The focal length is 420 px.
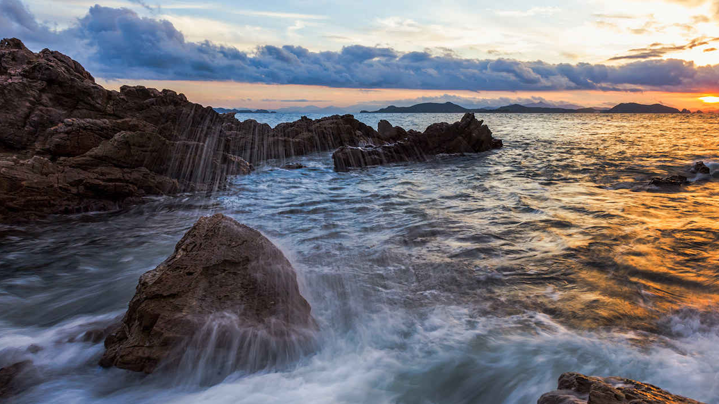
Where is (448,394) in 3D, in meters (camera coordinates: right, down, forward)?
(1.10, 2.28, 4.83)

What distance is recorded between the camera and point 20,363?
581 cm

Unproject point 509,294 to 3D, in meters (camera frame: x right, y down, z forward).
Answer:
(2.62, 1.60, 6.85)

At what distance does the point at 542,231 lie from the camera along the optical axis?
10366mm

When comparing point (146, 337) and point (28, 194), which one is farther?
point (28, 194)

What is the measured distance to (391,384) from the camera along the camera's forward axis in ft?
16.5

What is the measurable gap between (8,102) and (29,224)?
23.0 feet

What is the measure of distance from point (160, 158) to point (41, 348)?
11804mm

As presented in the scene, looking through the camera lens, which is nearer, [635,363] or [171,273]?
[635,363]

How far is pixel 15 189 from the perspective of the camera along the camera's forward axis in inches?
504

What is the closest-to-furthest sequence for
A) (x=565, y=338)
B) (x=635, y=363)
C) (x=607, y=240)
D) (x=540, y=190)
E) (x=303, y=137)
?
(x=635, y=363)
(x=565, y=338)
(x=607, y=240)
(x=540, y=190)
(x=303, y=137)

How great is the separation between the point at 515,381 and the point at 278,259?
12.6 ft

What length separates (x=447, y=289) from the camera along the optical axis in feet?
23.9

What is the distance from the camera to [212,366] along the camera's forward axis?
5.18m

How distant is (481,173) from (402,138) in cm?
1269

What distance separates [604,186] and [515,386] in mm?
14637

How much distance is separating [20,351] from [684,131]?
72.4 m

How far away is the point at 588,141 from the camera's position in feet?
133

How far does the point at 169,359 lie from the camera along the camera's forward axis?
5.18 m

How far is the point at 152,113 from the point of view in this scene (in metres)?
22.6

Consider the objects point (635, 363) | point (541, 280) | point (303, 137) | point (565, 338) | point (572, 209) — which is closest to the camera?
point (635, 363)

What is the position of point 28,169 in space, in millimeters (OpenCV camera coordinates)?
(-8983, -908, 13360)
